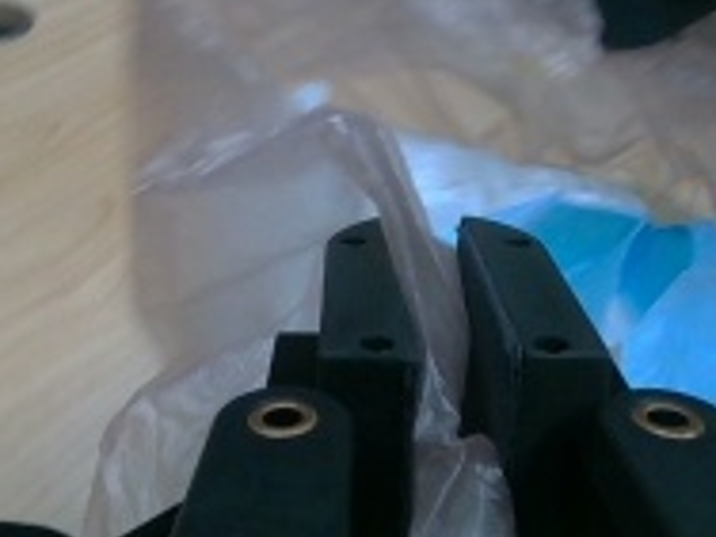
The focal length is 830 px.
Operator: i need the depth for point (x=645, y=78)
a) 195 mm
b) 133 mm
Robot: a
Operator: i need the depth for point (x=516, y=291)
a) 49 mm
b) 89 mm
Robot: b
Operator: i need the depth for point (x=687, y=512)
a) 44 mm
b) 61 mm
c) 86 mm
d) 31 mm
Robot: b
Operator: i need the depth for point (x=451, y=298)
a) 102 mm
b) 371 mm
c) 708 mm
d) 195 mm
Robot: a
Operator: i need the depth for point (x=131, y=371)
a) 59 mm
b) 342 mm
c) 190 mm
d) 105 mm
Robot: b
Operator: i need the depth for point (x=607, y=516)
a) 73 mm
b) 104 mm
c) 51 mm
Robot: a
